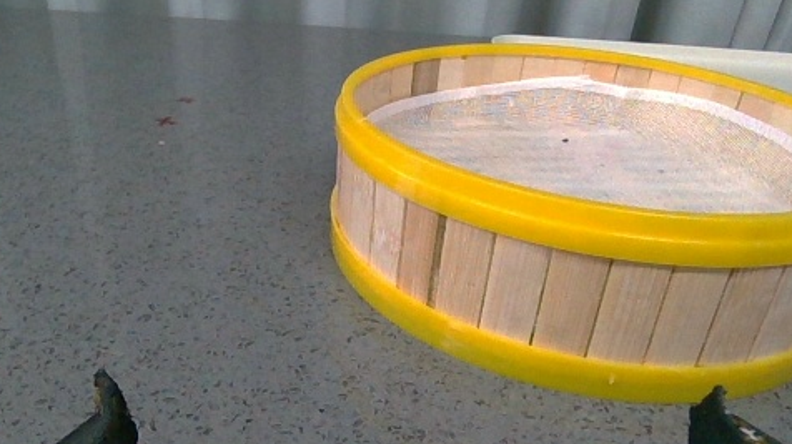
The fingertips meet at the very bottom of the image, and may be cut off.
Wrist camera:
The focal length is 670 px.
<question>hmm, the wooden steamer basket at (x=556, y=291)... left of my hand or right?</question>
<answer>Right</answer>
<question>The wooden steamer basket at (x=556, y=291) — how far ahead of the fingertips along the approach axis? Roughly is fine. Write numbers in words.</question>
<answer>Ten centimetres</answer>
